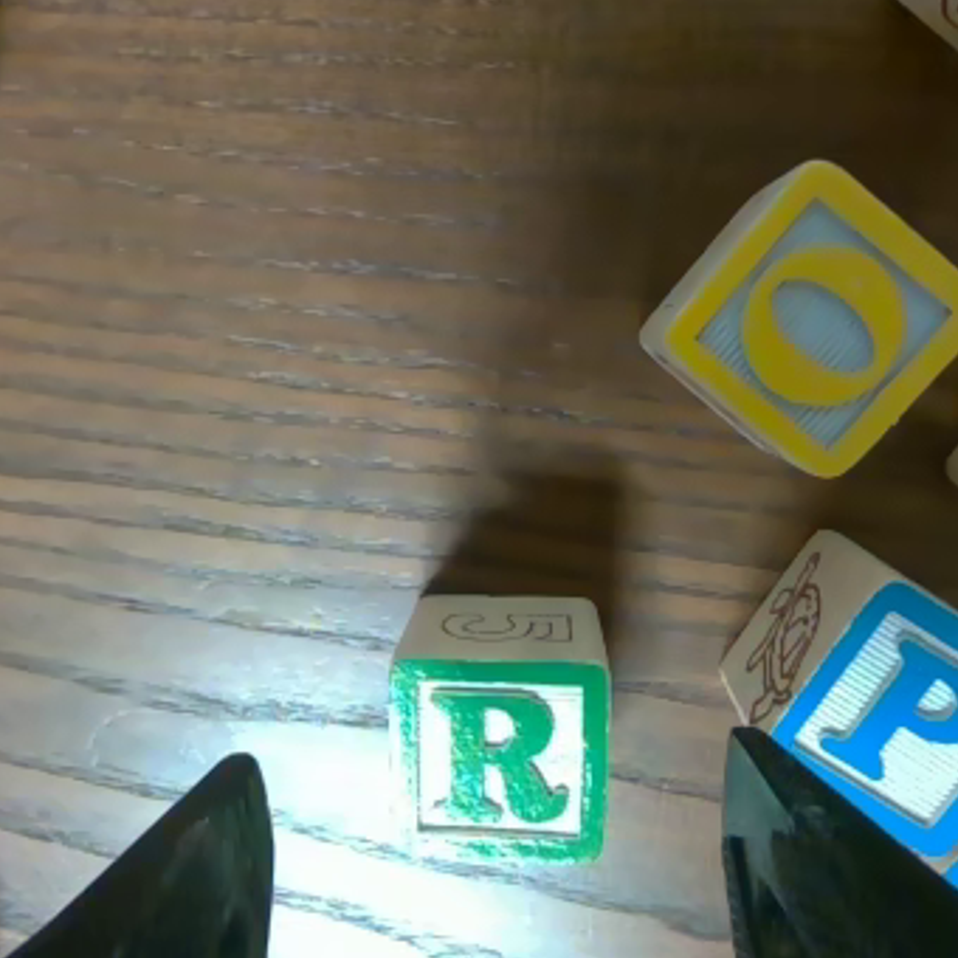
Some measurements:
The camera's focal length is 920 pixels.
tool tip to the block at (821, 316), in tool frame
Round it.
Right: 4cm / up: 4cm / forward: 4cm.

